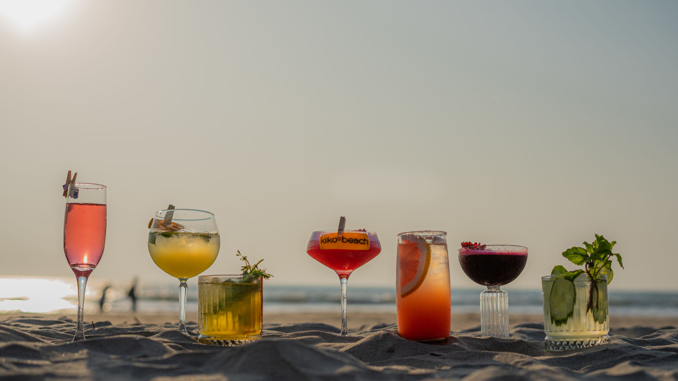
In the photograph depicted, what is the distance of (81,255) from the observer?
2.59 m

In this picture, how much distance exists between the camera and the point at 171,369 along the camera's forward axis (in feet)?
6.05

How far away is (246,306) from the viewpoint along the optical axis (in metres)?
2.64

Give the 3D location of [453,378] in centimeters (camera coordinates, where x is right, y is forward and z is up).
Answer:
(42, 179, -70)

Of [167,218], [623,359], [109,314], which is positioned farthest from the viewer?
[109,314]

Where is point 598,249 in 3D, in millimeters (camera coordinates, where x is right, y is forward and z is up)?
(1420, 2646, -322)

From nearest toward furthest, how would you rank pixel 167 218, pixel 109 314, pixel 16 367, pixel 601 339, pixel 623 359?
pixel 16 367 < pixel 623 359 < pixel 601 339 < pixel 167 218 < pixel 109 314

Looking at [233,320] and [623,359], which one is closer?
[623,359]

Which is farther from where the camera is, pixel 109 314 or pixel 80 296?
pixel 109 314

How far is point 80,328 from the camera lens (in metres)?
2.51

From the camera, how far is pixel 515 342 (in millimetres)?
2807

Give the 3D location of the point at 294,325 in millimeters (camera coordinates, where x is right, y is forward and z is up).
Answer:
(-346, 3740, -1049)

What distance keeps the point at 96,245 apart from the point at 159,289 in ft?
102

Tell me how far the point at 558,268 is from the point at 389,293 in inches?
1219

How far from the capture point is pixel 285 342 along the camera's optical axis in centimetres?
195

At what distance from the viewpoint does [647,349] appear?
2453 mm

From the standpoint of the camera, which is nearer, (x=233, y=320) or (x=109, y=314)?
(x=233, y=320)

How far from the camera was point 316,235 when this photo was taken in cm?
334

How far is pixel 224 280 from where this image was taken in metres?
2.68

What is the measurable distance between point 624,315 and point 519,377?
15.7 m

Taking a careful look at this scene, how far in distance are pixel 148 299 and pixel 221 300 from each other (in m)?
22.1

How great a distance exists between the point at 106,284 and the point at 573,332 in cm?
1244

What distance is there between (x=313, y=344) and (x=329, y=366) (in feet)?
3.02
